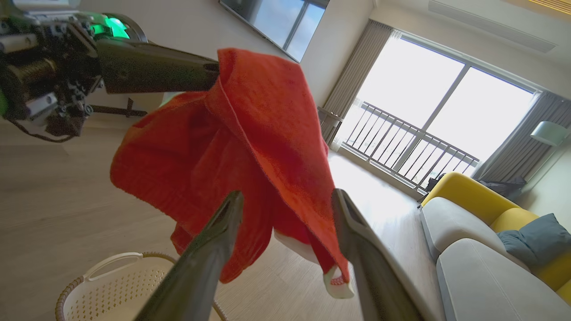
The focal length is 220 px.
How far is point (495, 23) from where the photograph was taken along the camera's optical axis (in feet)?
8.85

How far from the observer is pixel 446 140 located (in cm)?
335.7

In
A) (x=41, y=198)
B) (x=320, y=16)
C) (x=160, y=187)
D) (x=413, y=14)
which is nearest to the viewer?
(x=160, y=187)

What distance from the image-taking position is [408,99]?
3562 millimetres

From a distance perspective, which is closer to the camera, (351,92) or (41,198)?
(41,198)

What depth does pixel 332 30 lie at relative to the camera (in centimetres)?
283.9

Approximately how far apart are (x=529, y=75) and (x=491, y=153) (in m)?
1.09

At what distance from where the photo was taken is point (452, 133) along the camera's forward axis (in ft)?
10.88

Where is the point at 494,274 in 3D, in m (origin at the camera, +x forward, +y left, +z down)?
(0.960, -0.939, 0.506)

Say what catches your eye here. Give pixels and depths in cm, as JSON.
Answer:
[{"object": "cream basket", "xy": [111, 268], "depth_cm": 45.6}, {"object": "garment", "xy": [250, 134], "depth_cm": 13.6}]

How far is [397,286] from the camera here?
0.06 metres

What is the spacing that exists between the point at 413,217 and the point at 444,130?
1772mm

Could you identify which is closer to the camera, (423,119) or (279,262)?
(279,262)

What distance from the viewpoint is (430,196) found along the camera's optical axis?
2652mm

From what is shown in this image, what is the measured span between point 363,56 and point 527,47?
2071 millimetres

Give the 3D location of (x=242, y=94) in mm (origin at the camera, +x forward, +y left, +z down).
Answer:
(134, 26, -41)

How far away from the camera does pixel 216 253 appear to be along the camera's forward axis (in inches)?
2.85

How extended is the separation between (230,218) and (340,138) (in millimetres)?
3936
